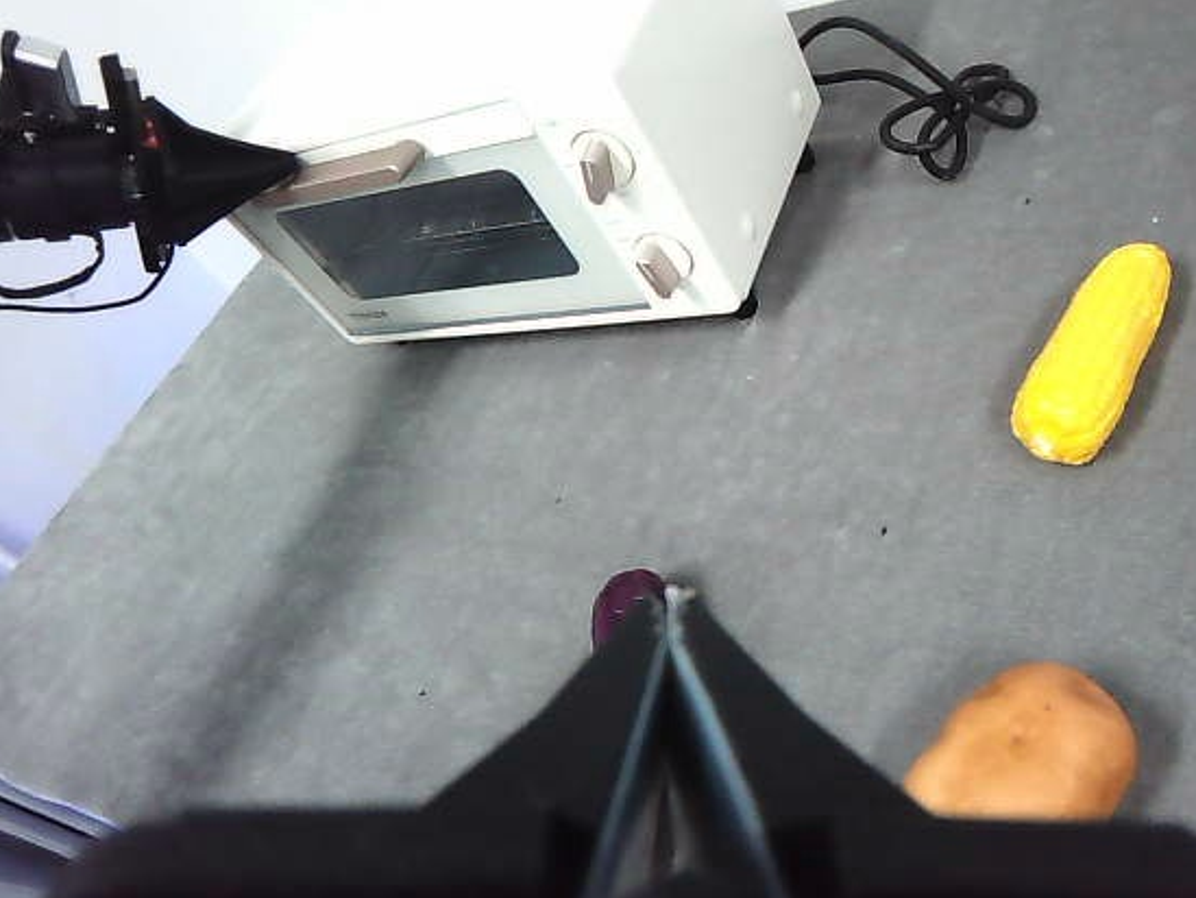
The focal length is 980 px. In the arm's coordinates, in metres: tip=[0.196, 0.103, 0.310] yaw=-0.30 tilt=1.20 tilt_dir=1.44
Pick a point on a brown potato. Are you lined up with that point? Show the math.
Brown potato: at (1040, 746)
Spot straight below the gripper: below the image
Offset right in the image ≈ 0.036 m
Offset up in the image ≈ 0.092 m
Image right, in the arm's axes = (cos(yaw), sin(yaw)) = (cos(-0.30), sin(-0.30)) = (0.955, -0.296)
Image up, in the arm's axes = (-sin(yaw), cos(yaw)) = (0.296, 0.955)
Move = offset right × image right + offset up × image up = 0.036 × (0.955, -0.296) + 0.092 × (0.296, 0.955) = (0.062, 0.077) m
Target = tip + move = (0.196, 0.103) + (0.062, 0.077) = (0.258, 0.180) m
Distance to move = √(0.062² + 0.077²) = 0.099 m
Lined up (within 0.02 m)? 0.099 ≥ 0.02, so no
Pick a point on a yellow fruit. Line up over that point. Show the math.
Yellow fruit: at (1079, 382)
Spot straight below the gripper: below the image
Offset right in the image ≈ 0.095 m
Offset up in the image ≈ 0.253 m
Image right, in the arm's axes = (cos(yaw), sin(yaw)) = (cos(-0.30), sin(-0.30)) = (0.955, -0.296)
Image up, in the arm's axes = (-sin(yaw), cos(yaw)) = (0.296, 0.955)
Move = offset right × image right + offset up × image up = 0.095 × (0.955, -0.296) + 0.253 × (0.296, 0.955) = (0.166, 0.213) m
Target = tip + move = (0.196, 0.103) + (0.166, 0.213) = (0.362, 0.316) m
Distance to move = √(0.166² + 0.213²) = 0.270 m
Lined up already (within 0.02 m)? 0.270 ≥ 0.02, so no
